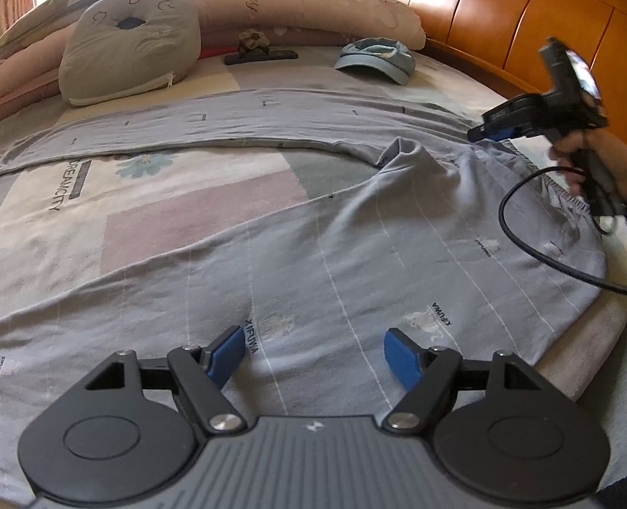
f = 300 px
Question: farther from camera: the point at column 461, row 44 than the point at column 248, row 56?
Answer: yes

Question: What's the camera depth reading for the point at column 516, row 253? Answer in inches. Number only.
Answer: 8.9

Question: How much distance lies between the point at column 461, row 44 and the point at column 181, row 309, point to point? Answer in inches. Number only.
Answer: 43.5

